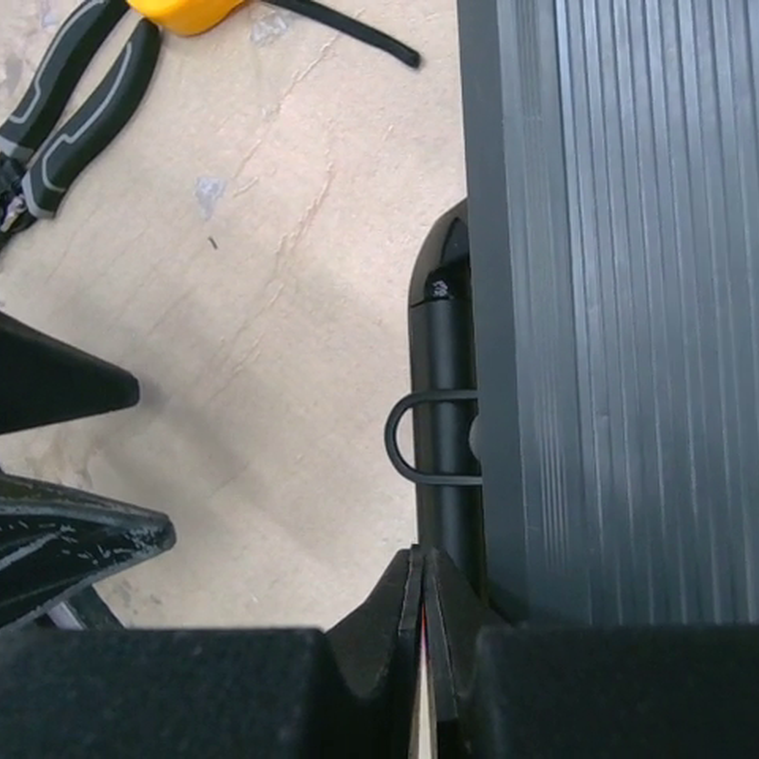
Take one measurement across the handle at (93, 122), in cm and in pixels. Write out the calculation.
Actual span ≈ 10.1 cm
Opposite edges: (28, 207), (160, 37)
Span in pixels = √((160 - 28)² + (207 - 37)²) = 215 px
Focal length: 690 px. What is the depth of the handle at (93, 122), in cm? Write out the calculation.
Distance = focal length · actual span / span in pixels = 690 · 10.1 / 215 = 32.4 cm
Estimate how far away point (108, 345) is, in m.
0.310
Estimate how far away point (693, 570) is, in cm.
10.5
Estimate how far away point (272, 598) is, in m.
0.267
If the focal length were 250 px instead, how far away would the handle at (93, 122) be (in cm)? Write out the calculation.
Distance = focal length · actual span / span in pixels = 250 · 10.1 / 215 = 11.7 cm
